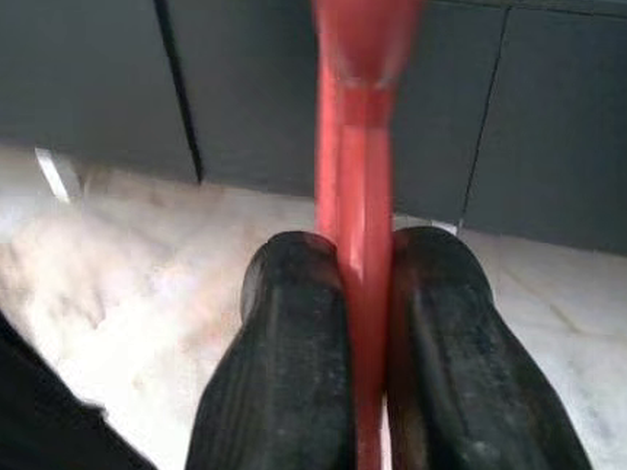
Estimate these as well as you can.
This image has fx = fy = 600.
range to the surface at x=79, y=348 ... 94.6 cm.
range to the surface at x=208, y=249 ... 106.1 cm.
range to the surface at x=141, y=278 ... 102.7 cm.
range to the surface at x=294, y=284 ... 7.5 cm.
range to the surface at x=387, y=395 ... 8.1 cm.
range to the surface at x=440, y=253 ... 8.2 cm.
